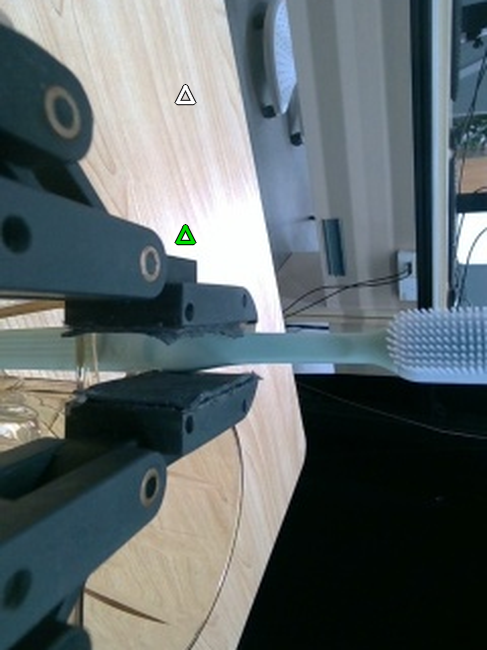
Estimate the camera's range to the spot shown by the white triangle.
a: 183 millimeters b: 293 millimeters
b: 293 millimeters
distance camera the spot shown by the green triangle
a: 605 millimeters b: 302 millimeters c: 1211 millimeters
b: 302 millimeters
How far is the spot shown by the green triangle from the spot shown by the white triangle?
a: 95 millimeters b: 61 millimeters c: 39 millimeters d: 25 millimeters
a: 95 millimeters
